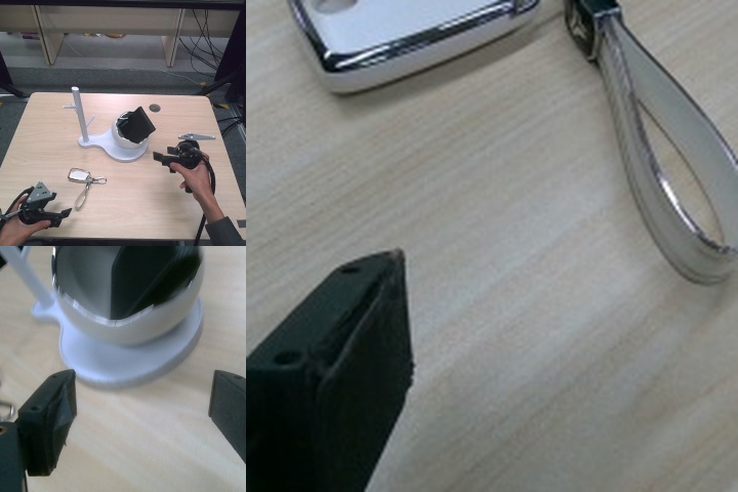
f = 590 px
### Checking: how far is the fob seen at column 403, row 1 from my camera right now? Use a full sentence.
Along the camera's viewing axis, the fob seen at column 403, row 1 is 15.8 cm out.

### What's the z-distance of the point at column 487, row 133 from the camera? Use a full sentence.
From the viewpoint of this photo, the point at column 487, row 133 is 15.5 cm away.

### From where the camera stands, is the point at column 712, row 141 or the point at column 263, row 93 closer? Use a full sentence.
In this photo, of the point at column 712, row 141 and the point at column 263, row 93, the one closer to the camera is the point at column 712, row 141.

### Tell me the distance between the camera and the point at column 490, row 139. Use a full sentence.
From the viewpoint of this photo, the point at column 490, row 139 is 15.4 cm away.

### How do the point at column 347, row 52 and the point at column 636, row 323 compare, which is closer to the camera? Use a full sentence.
Of the two, the point at column 347, row 52 and the point at column 636, row 323, the one nearest the camera is the point at column 636, row 323.

